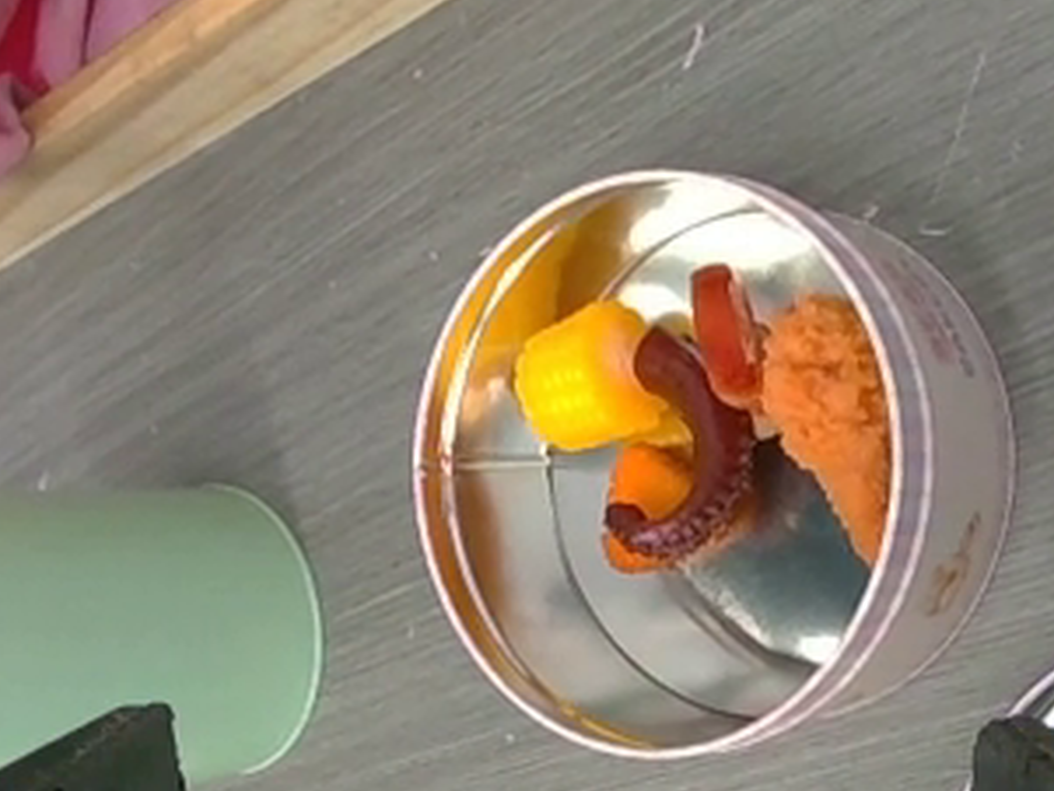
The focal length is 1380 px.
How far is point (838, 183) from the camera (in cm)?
35.1
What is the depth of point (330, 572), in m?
0.47
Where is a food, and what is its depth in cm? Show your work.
Position in the image: (824, 393)
Opposite edges: (799, 303), (863, 558)
Span in pixels = √((863 − 799)² + (558 − 303)²) = 263 px
True span ≈ 6.2 cm
Distance = focal length × true span ÷ span in pixels = 1380 × 6.2 ÷ 263 = 32.5 cm
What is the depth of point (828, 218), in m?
0.29
